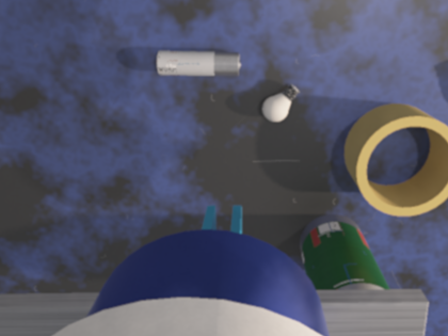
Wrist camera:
For the log: distance between the battery at [198, 63] and the bottle at [351, 269]? Reply in plain English. Answer: The 3D distance between the battery at [198, 63] and the bottle at [351, 269] comes to 8.4 inches.
For the log: distance between the bulb at [279, 105] and the spot at pixel [391, 170]? Reply in plain English. Answer: The 3D distance between the bulb at [279, 105] and the spot at pixel [391, 170] comes to 5.4 inches.
For the log: distance between the spot at pixel [267, 129] and the spot at pixel [36, 14]? Reply in plain English. Answer: The 3D distance between the spot at pixel [267, 129] and the spot at pixel [36, 14] comes to 9.0 inches.
For the log: distance between the spot at pixel [253, 139] and the spot at pixel [287, 99]? Reply in plain English. Answer: The 3D distance between the spot at pixel [253, 139] and the spot at pixel [287, 99] comes to 2.2 inches.
For the log: distance between the spot at pixel [161, 114] and the spot at pixel [309, 161]? Reply in plain English. Answer: The 3D distance between the spot at pixel [161, 114] and the spot at pixel [309, 161] comes to 5.9 inches.
